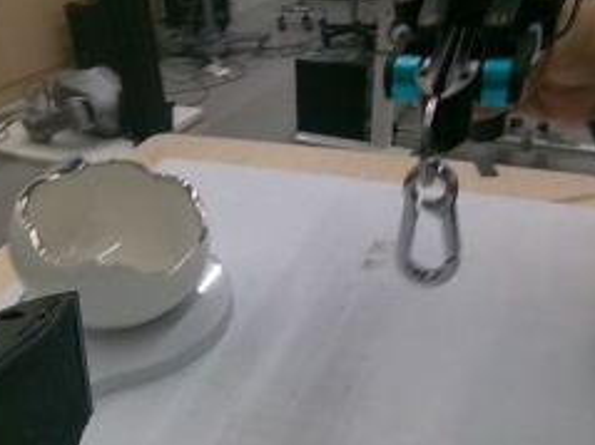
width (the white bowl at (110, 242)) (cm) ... 12.4
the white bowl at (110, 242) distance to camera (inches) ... 16.8
